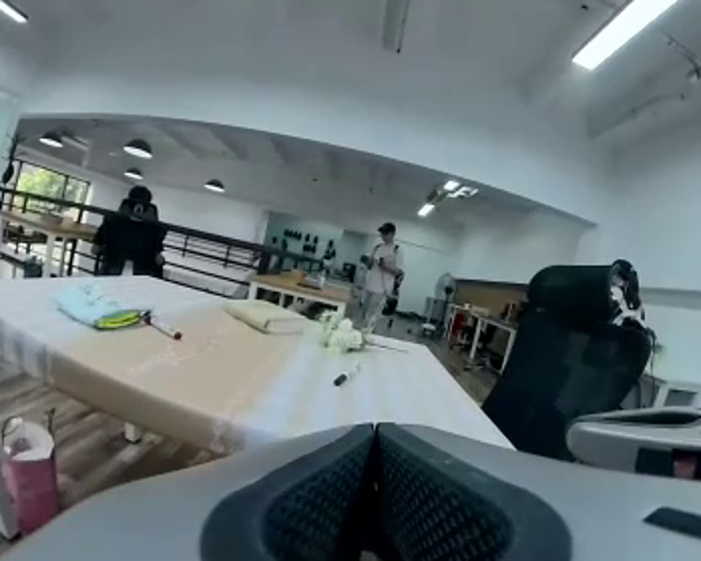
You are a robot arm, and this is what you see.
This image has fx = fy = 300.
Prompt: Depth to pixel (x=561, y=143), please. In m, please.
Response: 3.009 metres.

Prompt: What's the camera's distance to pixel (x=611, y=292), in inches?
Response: 26.5 inches.

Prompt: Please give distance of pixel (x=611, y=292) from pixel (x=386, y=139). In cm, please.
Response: 290.1 centimetres.

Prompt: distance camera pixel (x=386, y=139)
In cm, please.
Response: 309.5 centimetres.

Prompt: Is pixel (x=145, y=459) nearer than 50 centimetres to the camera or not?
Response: No.

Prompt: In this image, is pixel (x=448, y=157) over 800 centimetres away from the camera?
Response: No.

